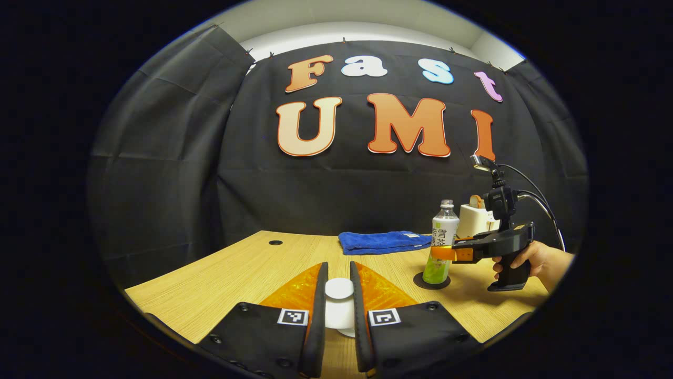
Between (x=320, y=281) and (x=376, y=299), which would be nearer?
(x=376, y=299)

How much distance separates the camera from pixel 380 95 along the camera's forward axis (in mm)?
651

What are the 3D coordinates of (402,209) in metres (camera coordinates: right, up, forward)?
(0.284, -0.088, 0.688)

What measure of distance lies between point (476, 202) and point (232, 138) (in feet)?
4.098

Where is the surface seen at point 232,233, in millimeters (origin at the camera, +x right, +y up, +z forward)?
(-607, -272, 810)

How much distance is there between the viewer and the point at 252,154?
769 mm

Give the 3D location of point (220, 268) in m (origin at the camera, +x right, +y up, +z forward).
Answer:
(-0.334, -0.248, 0.349)

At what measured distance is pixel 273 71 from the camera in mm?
758

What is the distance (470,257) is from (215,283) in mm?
544

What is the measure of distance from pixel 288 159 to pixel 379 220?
0.516 m

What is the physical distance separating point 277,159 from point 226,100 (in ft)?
1.907

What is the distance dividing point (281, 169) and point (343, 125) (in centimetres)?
37.1

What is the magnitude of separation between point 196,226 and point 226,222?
0.242 metres

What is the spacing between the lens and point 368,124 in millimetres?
675

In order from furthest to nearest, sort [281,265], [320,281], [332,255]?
[332,255], [281,265], [320,281]

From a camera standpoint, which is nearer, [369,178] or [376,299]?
[376,299]

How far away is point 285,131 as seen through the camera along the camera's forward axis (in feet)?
2.454

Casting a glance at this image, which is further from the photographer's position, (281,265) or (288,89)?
(288,89)

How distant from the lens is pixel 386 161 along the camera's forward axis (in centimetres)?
67.5

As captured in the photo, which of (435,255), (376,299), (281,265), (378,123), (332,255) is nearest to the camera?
(376,299)

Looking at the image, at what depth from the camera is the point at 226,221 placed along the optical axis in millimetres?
798

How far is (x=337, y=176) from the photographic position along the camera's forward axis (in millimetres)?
717

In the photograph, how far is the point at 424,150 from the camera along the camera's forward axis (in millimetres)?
641
